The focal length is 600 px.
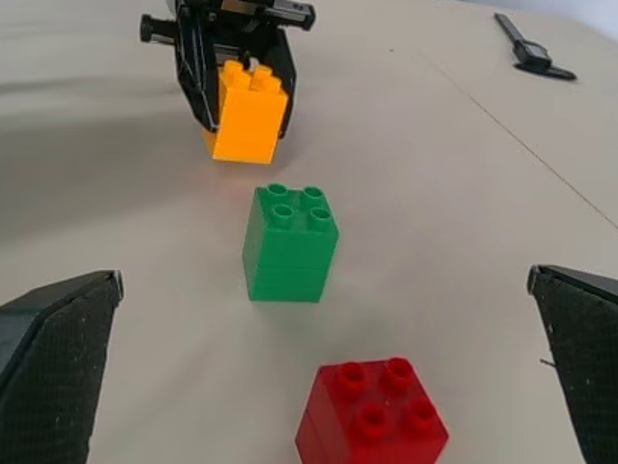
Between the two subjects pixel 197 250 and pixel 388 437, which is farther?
pixel 197 250

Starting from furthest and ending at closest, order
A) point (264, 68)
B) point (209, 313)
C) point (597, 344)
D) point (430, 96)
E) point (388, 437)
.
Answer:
point (430, 96) → point (264, 68) → point (209, 313) → point (388, 437) → point (597, 344)

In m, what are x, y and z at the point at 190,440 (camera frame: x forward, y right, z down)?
(0.192, -0.039, 0.067)

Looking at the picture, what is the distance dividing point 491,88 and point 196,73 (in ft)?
1.103

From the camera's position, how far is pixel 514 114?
0.515m

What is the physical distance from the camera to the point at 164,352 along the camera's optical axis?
22.0 centimetres

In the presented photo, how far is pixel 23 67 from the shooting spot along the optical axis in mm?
383

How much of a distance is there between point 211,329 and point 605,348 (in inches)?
6.85

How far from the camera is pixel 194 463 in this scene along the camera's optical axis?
0.186m

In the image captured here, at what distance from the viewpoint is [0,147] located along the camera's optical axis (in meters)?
0.305

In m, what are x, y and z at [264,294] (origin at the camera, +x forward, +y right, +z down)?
(0.252, -0.019, 0.026)

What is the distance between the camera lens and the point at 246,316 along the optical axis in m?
0.245

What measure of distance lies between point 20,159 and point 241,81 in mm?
119

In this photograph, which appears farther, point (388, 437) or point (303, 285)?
point (303, 285)

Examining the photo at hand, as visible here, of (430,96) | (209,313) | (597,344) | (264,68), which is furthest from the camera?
(430,96)

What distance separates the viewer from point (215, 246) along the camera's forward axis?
27.8 cm

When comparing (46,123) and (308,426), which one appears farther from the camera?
(46,123)

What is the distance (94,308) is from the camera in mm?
90

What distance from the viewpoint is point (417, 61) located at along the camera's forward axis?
578mm

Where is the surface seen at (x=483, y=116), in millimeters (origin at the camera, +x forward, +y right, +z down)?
(493, 144, -95)

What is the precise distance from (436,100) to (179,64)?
24.2 cm

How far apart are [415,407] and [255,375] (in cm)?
7.0

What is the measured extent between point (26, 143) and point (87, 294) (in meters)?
0.260
